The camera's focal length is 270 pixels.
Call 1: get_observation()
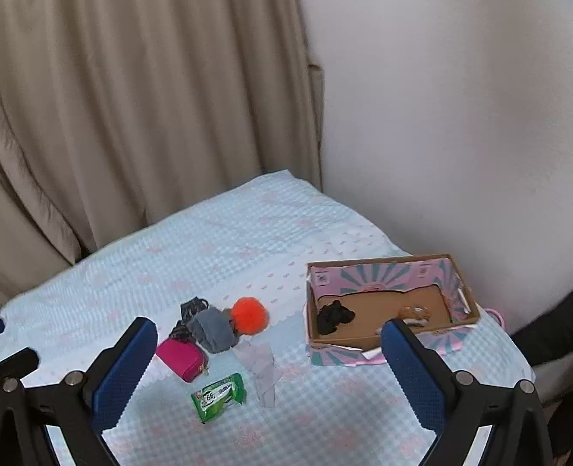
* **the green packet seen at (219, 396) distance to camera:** 38 centimetres
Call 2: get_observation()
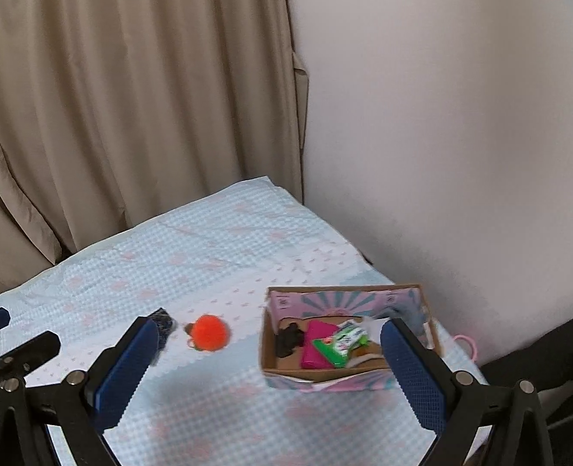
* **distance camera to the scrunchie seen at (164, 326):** 52 centimetres
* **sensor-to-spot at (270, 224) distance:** 79 centimetres
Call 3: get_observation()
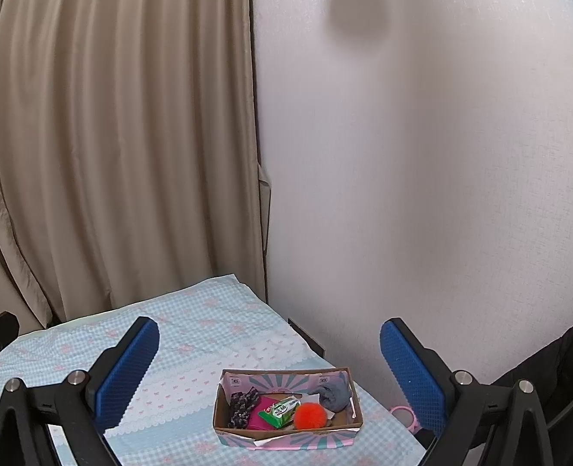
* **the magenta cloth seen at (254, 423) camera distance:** 48 centimetres
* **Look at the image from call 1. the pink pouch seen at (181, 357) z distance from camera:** 44 centimetres
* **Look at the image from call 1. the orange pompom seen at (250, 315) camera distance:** 49 centimetres
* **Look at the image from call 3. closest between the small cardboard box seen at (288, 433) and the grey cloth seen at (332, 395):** The small cardboard box
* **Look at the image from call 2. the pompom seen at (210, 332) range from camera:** 48 centimetres
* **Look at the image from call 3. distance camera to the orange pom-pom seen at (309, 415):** 46 centimetres
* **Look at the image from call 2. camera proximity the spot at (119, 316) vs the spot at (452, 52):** The spot at (452, 52)
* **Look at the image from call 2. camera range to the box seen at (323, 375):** 37 centimetres
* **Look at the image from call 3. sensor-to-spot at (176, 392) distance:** 58 centimetres
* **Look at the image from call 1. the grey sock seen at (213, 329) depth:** 46 centimetres
